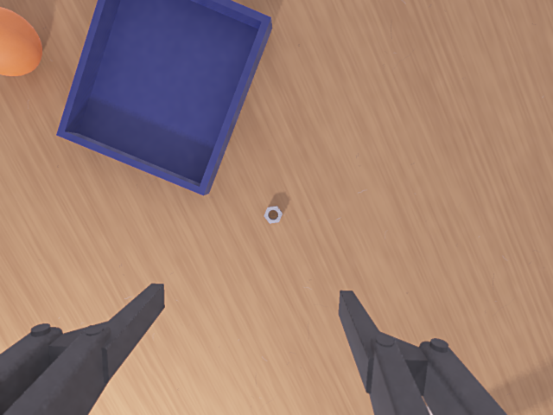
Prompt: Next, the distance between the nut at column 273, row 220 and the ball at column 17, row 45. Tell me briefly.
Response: Around 32 centimetres.

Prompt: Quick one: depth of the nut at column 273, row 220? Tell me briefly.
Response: Around 39 centimetres.

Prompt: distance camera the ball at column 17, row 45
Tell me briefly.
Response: Around 33 centimetres.

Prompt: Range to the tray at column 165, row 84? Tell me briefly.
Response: It's 38 centimetres away.

